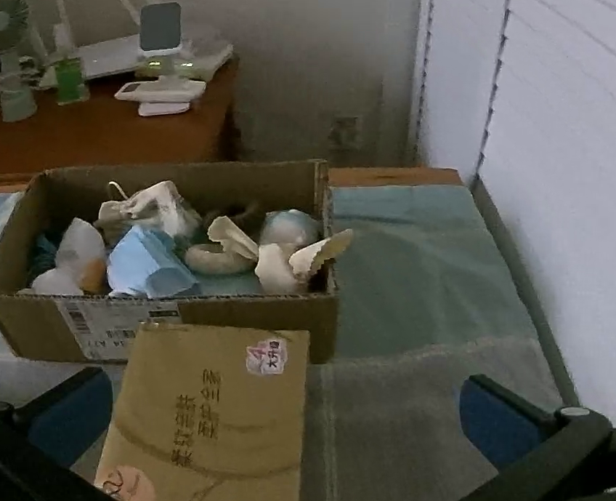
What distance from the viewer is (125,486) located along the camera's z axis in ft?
0.695

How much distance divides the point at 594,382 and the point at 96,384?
0.990 ft

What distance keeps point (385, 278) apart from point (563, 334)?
138 mm

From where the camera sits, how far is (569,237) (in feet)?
1.136

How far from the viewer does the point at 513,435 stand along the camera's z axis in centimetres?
10.3

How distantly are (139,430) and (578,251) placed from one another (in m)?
0.290

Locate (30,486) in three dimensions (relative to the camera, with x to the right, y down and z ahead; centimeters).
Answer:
(-3.7, 3.2, 6.1)

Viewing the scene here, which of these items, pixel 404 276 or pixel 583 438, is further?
pixel 404 276

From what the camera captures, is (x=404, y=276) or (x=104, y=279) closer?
(x=104, y=279)

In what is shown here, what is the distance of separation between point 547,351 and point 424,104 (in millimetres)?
636

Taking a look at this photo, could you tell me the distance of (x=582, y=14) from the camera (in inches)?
11.85

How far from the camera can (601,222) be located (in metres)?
0.301

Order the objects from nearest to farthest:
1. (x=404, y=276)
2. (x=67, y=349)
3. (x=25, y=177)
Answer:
(x=67, y=349) → (x=404, y=276) → (x=25, y=177)

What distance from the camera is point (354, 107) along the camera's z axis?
1026mm

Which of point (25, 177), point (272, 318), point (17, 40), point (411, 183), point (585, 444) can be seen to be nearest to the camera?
point (585, 444)

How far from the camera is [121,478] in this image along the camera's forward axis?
0.704 feet

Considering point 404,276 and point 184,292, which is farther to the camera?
point 404,276

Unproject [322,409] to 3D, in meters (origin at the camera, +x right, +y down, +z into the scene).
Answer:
(0.009, 0.093, 0.310)

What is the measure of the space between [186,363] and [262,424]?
0.053 meters

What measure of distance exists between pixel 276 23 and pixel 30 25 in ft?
1.414

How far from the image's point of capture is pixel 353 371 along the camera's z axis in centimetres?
33.2

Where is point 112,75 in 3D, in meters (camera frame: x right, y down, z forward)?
(-0.332, -0.299, 0.850)

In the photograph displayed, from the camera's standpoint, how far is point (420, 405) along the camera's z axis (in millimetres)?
309
